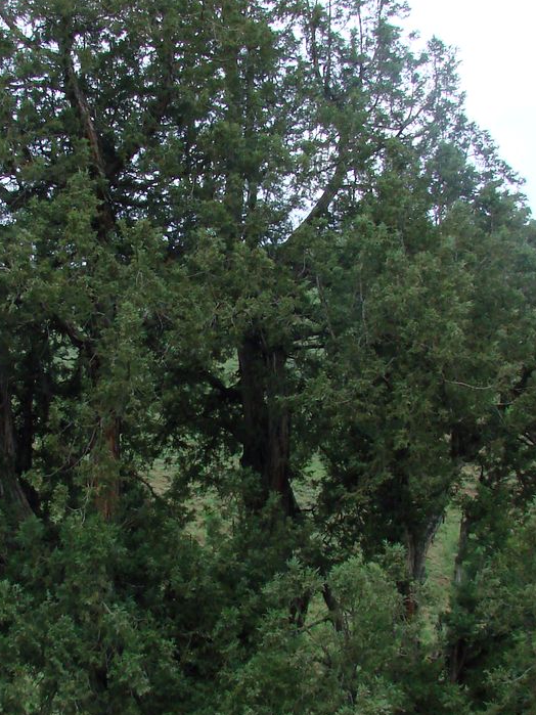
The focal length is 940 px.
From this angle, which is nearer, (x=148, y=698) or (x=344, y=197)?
(x=148, y=698)

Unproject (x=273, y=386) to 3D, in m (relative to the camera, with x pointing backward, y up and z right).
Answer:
(-12.20, -0.38, 0.07)

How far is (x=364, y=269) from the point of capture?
35.7ft

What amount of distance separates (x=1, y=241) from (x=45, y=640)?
4272mm

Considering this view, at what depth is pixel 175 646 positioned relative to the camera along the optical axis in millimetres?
10027

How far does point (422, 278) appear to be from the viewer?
10509 millimetres

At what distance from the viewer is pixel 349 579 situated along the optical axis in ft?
28.5

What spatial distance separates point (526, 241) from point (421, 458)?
3.39 meters

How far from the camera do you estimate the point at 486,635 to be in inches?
383

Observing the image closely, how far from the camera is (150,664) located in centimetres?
974

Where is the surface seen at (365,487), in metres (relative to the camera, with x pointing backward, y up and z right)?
(-10.79, -1.50, 1.11)

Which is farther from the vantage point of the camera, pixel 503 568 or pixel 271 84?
pixel 271 84

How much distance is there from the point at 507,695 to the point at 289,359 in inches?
212

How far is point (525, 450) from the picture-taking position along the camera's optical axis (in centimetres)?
1147

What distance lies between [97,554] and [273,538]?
2283 mm

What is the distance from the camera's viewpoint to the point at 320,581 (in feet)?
31.8

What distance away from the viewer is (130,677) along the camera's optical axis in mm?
9080

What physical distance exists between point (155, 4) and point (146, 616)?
776cm

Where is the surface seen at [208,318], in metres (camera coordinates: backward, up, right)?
(-10.34, 0.42, -0.67)

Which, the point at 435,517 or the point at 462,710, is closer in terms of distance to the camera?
the point at 462,710

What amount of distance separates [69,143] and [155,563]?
18.2 feet
